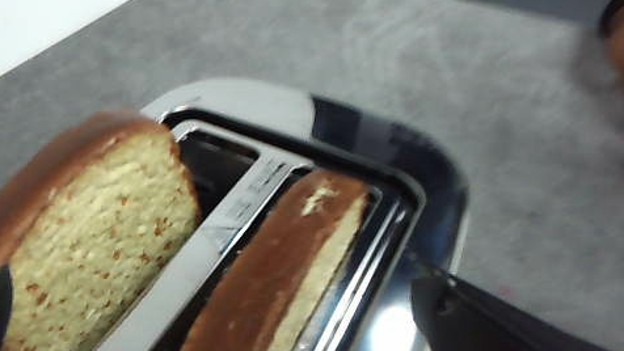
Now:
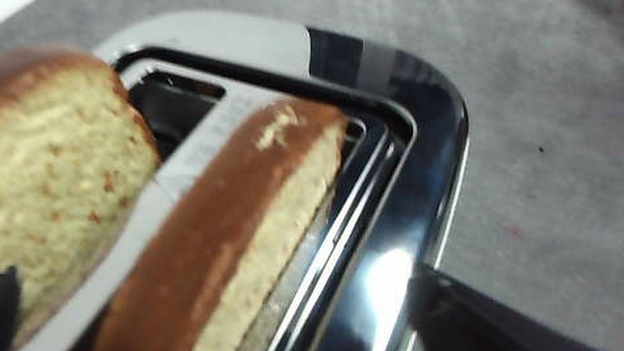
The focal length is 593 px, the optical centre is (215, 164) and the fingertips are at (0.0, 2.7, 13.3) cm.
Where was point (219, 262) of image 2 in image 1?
[275, 306]
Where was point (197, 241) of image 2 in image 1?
[257, 288]
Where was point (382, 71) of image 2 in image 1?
[394, 145]
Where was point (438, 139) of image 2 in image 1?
[442, 208]
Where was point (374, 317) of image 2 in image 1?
out of view
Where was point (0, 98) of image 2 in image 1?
[91, 158]
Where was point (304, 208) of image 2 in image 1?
[332, 263]
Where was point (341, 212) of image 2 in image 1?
[359, 267]
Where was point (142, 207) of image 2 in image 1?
[187, 251]
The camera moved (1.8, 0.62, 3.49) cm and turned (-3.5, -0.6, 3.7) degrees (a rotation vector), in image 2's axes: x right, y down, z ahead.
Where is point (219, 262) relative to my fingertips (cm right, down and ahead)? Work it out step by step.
In image 1: (275, 306)
Lens distortion: small
Corrected for the turn = (275, 306) rotated by (3.5, 0.6, -3.7) degrees = (288, 264)
Disparity in x = 288 - 219 = 69 px
Pixels from centre = 288 - 215 = 73 px
Depth = (focal length × move right - pixels from centre × move ahead) / disparity = (593 × 1.8 - 73 × 3.49) / 69 = (1067.4 - 254.77) / 69 = 812.63 / 69 = 11.8 cm
Right of the camera = (x - centre x) × depth / focal length = (219 - 215) × 11.8 / 593 = 0.1 cm
Down from the camera = (y - centre y) × depth / focal length = (262 - 164) × 11.8 / 593 = 2.0 cm
From the fingertips = (right, down, depth) - fingertips = (0.1, 2.0, 11.8) - (0.0, 2.7, 13.3) = (0.1, -0.7, -1.5) cm
Is that point where the fingertips would close? maybe
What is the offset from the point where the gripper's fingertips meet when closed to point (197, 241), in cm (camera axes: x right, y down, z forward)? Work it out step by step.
In image 1: (257, 288)
Lens distortion: small
Corrected for the turn = (257, 288) rotated by (3.5, 0.6, -3.7) degrees = (269, 248)
Disparity in x = 269 - 197 = 72 px
Pixels from centre = 269 - 215 = 54 px
Depth = (focal length × move right - pixels from centre × move ahead) / disparity = (593 × 1.8 - 54 × 3.49) / 72 = (1067.4 - 188.46) / 72 = 878.94 / 72 = 12.2 cm
Right of the camera = (x - centre x) × depth / focal length = (197 - 215) × 12.2 / 593 = -0.4 cm
Down from the camera = (y - centre y) × depth / focal length = (241 - 164) × 12.2 / 593 = 1.6 cm
From the fingertips = (right, down, depth) - fingertips = (-0.4, 1.6, 12.2) - (0.0, 2.7, 13.3) = (-0.4, -1.1, -1.1) cm
Is that point where the fingertips would close? maybe
